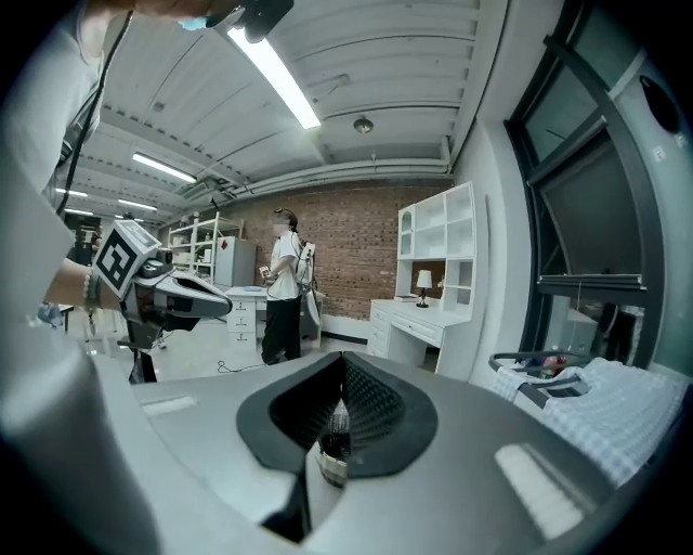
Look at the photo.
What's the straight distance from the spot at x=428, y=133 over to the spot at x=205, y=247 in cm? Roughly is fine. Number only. 430
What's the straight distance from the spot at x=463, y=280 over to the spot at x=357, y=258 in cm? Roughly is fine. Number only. 141
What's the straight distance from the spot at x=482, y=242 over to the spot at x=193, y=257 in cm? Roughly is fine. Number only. 458
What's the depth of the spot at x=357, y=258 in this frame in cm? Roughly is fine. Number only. 238
